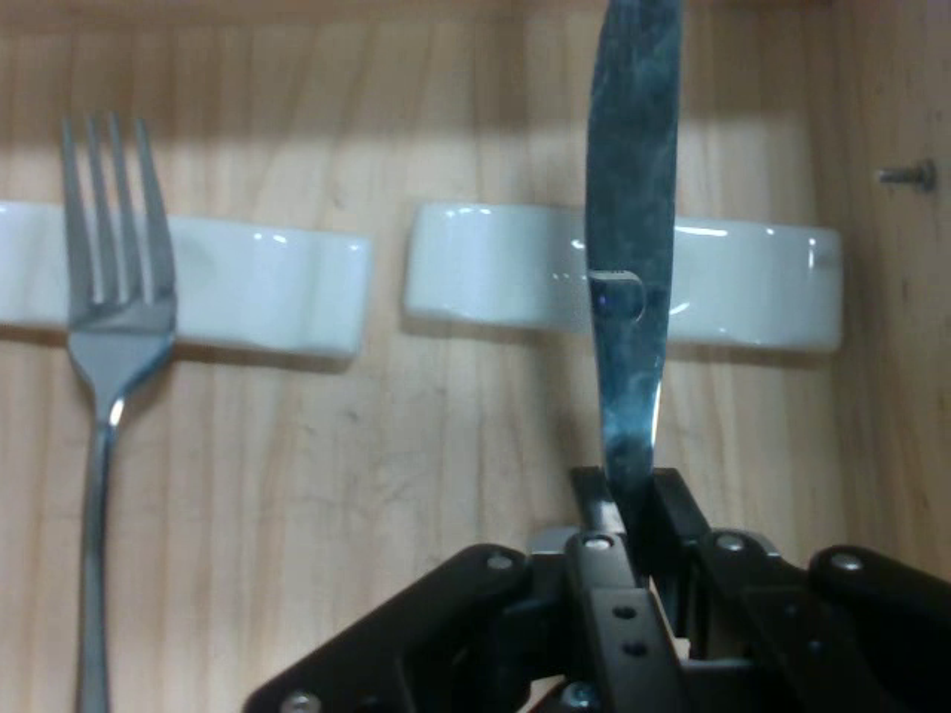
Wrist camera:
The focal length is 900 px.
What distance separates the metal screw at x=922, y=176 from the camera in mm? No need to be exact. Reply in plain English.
I'd estimate 210 mm.

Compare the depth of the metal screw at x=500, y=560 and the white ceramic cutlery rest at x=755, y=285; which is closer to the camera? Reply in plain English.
Going with the metal screw.

